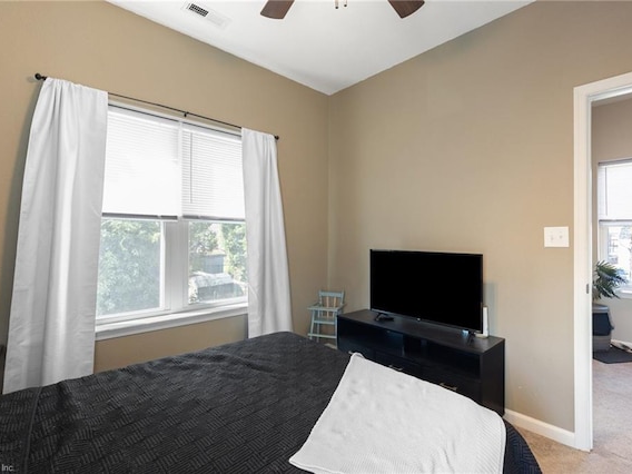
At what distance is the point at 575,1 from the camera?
204 cm

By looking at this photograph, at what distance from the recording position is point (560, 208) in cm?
209

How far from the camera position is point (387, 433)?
113 centimetres

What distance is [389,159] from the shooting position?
3.16 m

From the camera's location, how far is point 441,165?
2755 millimetres

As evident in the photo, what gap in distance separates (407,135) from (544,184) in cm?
123

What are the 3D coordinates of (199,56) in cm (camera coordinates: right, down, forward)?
(-95, -149, 280)

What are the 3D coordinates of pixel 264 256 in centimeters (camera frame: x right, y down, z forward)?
(-46, 18, 306)

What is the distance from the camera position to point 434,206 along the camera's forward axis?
2806mm

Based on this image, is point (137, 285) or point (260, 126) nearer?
point (137, 285)

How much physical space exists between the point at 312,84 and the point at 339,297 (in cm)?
227

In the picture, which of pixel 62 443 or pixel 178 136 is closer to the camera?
pixel 62 443

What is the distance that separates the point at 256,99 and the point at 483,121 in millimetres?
1987

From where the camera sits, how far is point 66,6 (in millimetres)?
2222

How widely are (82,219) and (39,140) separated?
20.2 inches

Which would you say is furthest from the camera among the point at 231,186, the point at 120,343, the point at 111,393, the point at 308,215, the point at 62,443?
the point at 308,215

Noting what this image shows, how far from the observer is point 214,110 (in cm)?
289

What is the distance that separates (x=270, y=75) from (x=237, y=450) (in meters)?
3.13

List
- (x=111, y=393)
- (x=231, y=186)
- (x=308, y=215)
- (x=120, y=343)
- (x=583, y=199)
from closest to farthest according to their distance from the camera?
1. (x=111, y=393)
2. (x=583, y=199)
3. (x=120, y=343)
4. (x=231, y=186)
5. (x=308, y=215)

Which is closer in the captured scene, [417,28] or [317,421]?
[317,421]

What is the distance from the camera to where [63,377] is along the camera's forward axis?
2.12 meters

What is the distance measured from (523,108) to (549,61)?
0.31 metres

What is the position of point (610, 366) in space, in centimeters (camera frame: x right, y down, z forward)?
(295, 130, 321)
